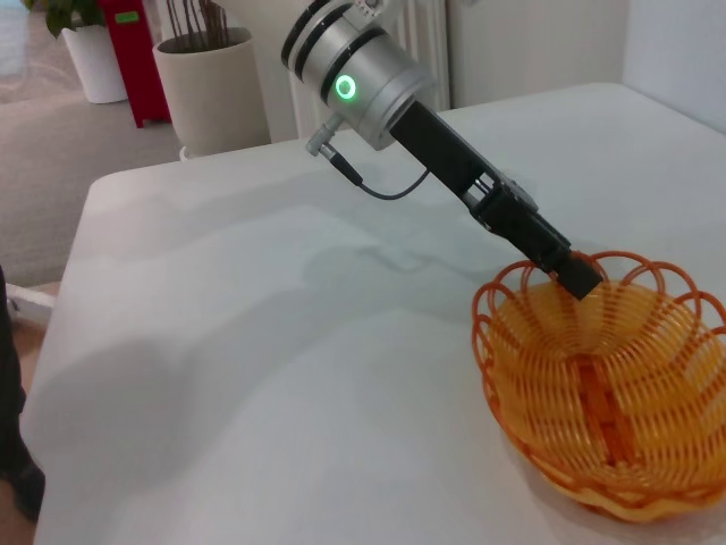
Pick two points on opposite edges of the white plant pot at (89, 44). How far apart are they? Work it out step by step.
Actual size ~ 31.8 cm
Edge pixels: (83, 27), (106, 102)
Apparent size = sqrt((106 - 83)**2 + (102 - 27)**2) = 78 px
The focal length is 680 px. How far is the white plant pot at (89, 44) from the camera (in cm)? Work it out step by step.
Depth = focal length * actual size / apparent size = 680 * 31.8 / 78 = 277.2 cm
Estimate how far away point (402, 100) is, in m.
0.352
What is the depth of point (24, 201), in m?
2.208
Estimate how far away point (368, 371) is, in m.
0.400
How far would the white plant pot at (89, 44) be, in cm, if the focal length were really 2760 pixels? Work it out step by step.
Depth = focal length * actual size / apparent size = 2760 * 31.8 / 78 = 1125.2 cm
